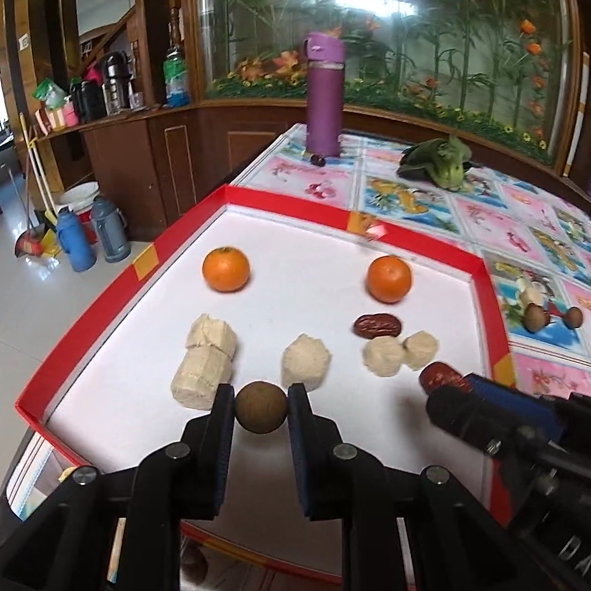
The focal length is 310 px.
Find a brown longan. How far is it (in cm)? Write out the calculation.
Pixel: (261, 406)
Opposite edges: (261, 381), (261, 434)
Size in pixels = 434 − 381 = 53 px
Real size ≈ 2.0 cm
Distance from the camera = focal length × real size ÷ size in pixels = 310 × 2.0 ÷ 53 = 11.7 cm
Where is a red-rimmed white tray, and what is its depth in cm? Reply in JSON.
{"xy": [487, 288], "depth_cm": 20.3}
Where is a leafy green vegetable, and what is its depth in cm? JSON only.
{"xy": [442, 163], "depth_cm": 35.9}
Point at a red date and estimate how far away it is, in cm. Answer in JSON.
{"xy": [378, 326], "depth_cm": 18.0}
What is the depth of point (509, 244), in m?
0.29
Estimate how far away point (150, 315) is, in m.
0.20
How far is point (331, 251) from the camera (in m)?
0.25
